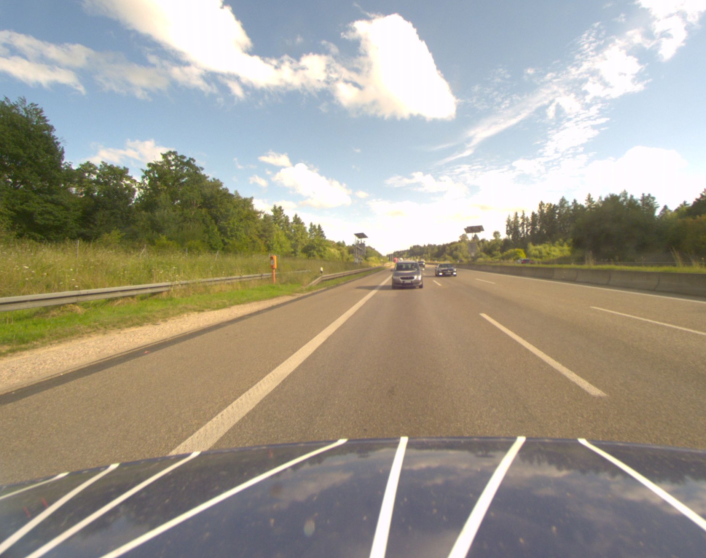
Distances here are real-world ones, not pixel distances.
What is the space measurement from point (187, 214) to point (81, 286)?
5786 centimetres

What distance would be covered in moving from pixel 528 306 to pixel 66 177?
41.2 metres

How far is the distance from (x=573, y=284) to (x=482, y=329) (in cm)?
1424

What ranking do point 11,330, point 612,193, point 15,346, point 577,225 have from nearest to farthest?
point 15,346 < point 11,330 < point 612,193 < point 577,225

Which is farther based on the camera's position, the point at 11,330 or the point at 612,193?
the point at 612,193

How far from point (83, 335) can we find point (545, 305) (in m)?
12.8

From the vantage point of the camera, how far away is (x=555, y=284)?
1907cm

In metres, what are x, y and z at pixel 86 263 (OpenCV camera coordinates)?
(-11.23, -0.71, 16.98)

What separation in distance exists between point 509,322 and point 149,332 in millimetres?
9327

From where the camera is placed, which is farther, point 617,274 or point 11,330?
point 617,274

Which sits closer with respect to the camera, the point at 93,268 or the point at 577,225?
the point at 93,268

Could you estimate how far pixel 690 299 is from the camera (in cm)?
1050

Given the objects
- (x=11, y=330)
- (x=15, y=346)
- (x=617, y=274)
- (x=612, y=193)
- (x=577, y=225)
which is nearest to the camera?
(x=15, y=346)

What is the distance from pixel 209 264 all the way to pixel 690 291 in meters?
26.1

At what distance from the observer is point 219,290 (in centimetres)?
1626

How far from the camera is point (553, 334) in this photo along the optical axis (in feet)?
22.9

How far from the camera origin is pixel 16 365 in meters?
7.29

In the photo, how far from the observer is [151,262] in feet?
68.2

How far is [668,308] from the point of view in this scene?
911 centimetres

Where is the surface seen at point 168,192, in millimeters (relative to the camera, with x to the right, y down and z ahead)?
(-31506, -15324, 66296)

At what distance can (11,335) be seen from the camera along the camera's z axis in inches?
327

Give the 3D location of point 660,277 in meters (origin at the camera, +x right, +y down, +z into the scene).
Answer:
(12.84, -0.04, 12.60)

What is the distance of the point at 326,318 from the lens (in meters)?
11.0
